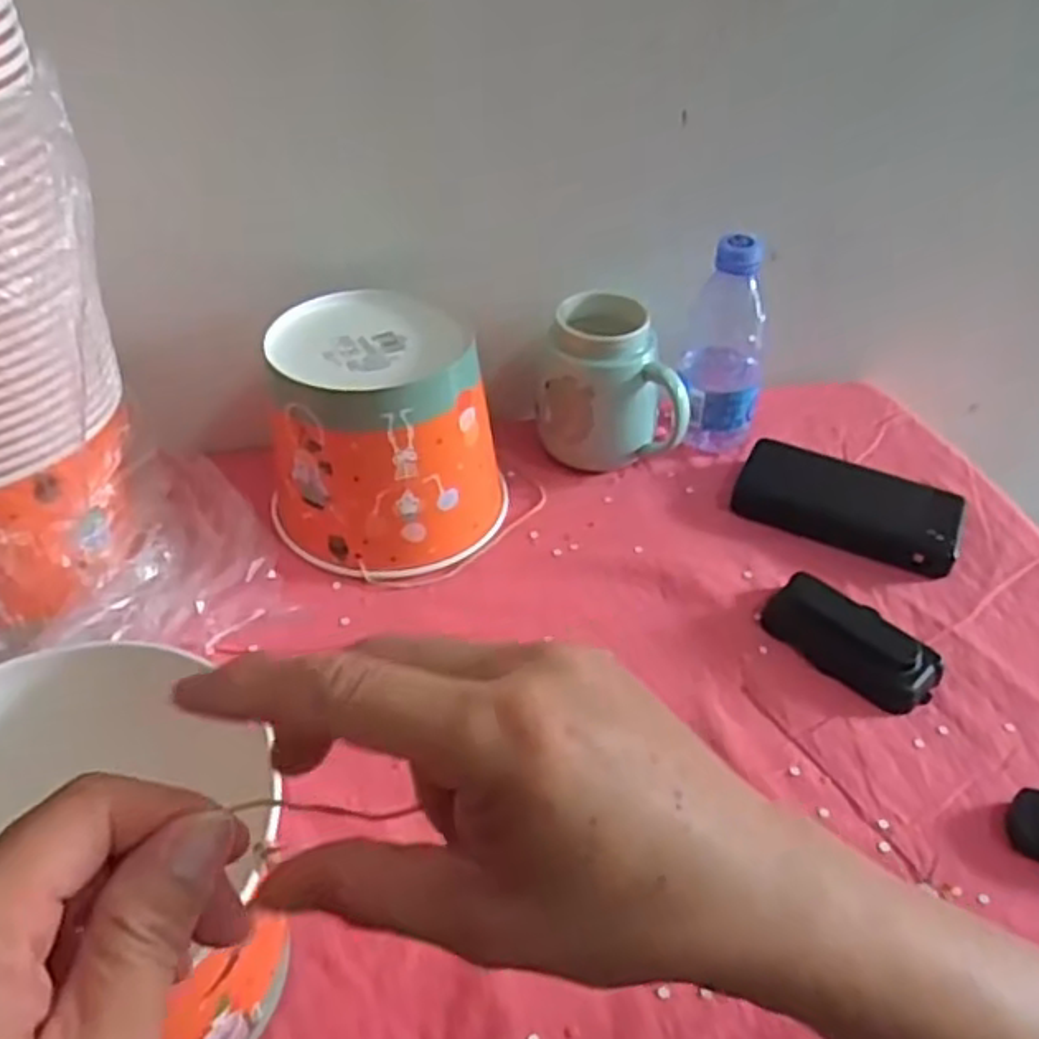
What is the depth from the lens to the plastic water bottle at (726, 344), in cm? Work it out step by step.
Edges: (728, 234), (717, 453)
True span across the line of sight: about 16.5 cm
Span in pixels = sqrt((728 - 717)^2 + (453 - 234)^2) = 219 px
Focal length: about 930 px
Depth = focal length * true span / span in pixels = 930 * 16.5 / 219 = 70.1 cm
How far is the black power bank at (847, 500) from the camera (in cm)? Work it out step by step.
Edges: (739, 471), (960, 542)
True span across the line of sight: about 16.3 cm
Span in pixels = sqrt((960 - 739)^2 + (542 - 471)^2) = 232 px
Depth = focal length * true span / span in pixels = 930 * 16.3 / 232 = 65.3 cm
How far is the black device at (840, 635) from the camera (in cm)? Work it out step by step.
Edges: (768, 598), (931, 699)
True span across the line of sight: about 11.8 cm
Span in pixels = sqrt((931 - 768)^2 + (699 - 598)^2) = 192 px
Depth = focal length * true span / span in pixels = 930 * 11.8 / 192 = 57.2 cm
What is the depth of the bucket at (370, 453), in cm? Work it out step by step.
Edges: (384, 289), (384, 581)
True span across the line of sight: about 19.3 cm
Span in pixels = 581 - 289 = 292 px
Depth = focal length * true span / span in pixels = 930 * 19.3 / 292 = 61.5 cm
